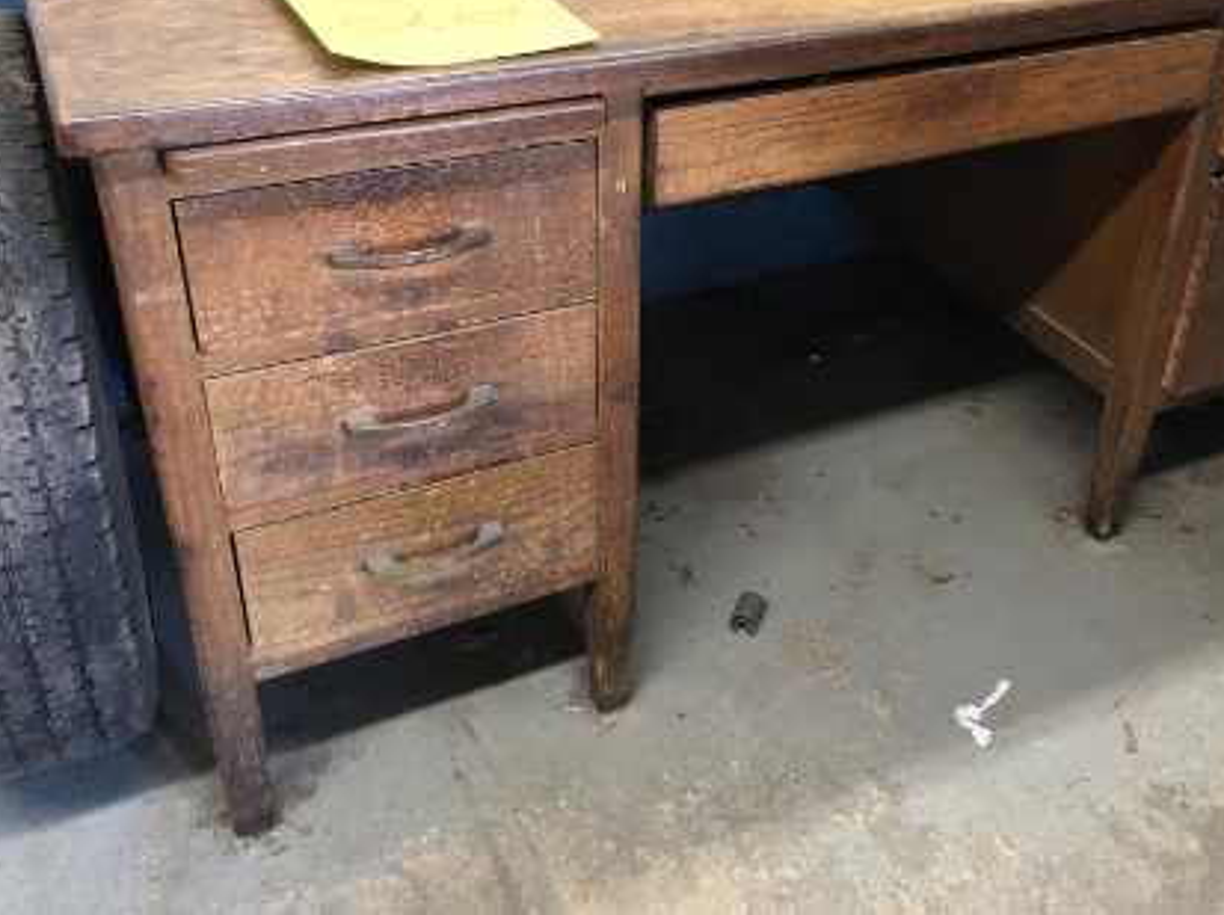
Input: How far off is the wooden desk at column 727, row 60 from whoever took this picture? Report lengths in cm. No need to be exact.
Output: 170 cm
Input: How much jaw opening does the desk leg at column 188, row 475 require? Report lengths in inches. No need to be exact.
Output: 2 in
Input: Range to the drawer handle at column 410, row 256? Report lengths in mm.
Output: 1655 mm
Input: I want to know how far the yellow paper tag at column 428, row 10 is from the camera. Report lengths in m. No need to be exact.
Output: 1.68 m
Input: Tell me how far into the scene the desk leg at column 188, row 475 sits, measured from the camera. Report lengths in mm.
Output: 1663 mm
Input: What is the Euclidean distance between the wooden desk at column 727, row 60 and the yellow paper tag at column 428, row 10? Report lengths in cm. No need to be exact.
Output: 27 cm
